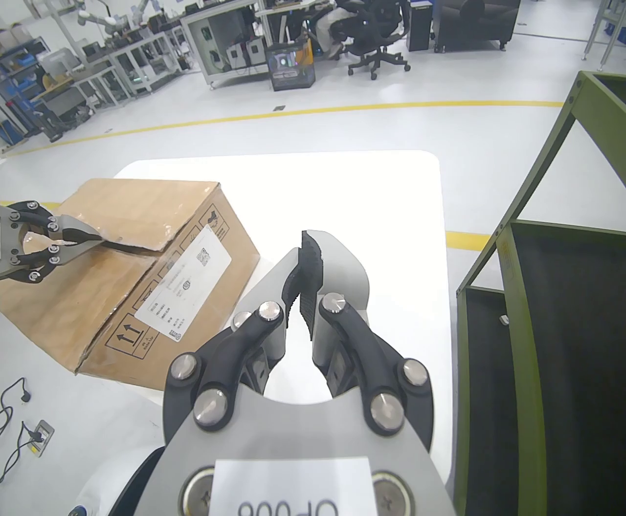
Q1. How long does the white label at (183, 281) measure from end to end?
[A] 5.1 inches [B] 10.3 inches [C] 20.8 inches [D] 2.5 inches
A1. [A] 5.1 inches

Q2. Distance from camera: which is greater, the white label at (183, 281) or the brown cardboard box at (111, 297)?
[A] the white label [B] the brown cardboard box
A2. [A] the white label

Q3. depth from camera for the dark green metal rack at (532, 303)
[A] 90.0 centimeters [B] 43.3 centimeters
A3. [B] 43.3 centimeters

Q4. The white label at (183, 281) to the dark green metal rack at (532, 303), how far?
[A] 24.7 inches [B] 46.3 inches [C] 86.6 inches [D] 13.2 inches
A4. [A] 24.7 inches

